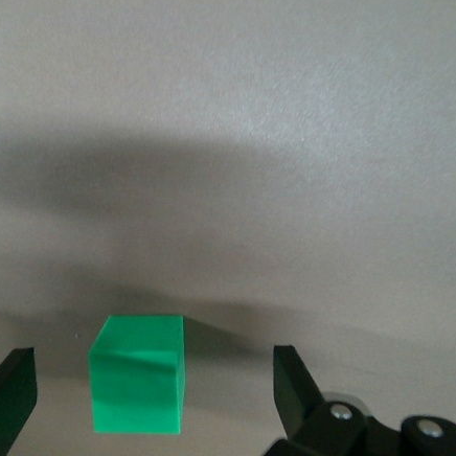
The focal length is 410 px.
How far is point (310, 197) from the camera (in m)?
0.163
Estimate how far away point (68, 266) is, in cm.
17.5
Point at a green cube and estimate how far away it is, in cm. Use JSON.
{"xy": [135, 357], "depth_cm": 14.4}
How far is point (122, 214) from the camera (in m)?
0.169
